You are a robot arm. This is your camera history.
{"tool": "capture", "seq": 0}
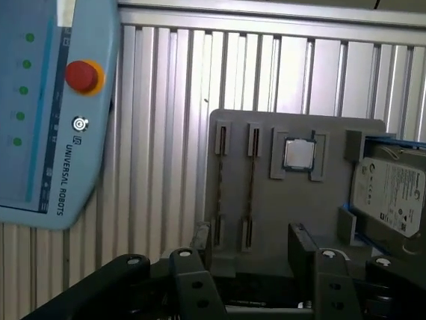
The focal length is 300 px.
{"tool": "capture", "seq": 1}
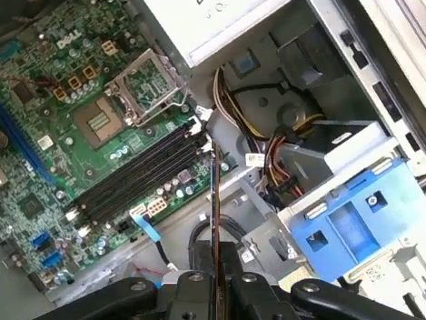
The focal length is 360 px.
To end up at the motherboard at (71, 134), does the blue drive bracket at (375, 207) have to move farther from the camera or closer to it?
farther

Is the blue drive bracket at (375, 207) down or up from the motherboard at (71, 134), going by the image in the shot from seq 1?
down

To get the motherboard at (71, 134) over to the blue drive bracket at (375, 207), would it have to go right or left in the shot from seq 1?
right

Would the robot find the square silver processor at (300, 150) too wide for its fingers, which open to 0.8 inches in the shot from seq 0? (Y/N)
Y.

